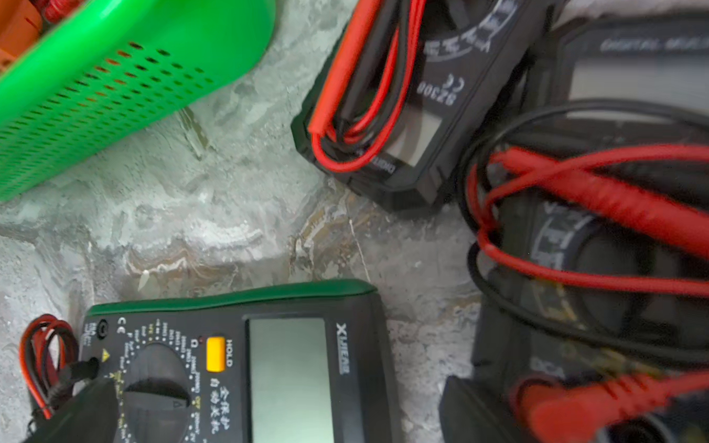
depth of the surface at 290,199
Measure in cm.
Answer: Maybe 17.5 centimeters.
I want to know how far the surface at 659,90 is from the camera. Measure in cm.
Answer: It's roughly 10.5 centimeters from the lens.
Straight-line distance, the surface at 210,288 to the surface at 599,404 in cm?
Answer: Around 16.1 centimeters, point to point.
The surface at 644,206 and the surface at 290,199: distance in cm?
Answer: It comes to 12.7 centimeters.
depth from camera for the surface at 210,288
Measure in cm.
Answer: Around 18.4 centimeters.
Of the surface at 200,132 and the surface at 644,206, which is a longer way from the camera?
Answer: The surface at 200,132 is farther.
Would you say the surface at 599,404 is behind the surface at 368,395, depth-wise, from the camera's view?
Answer: no
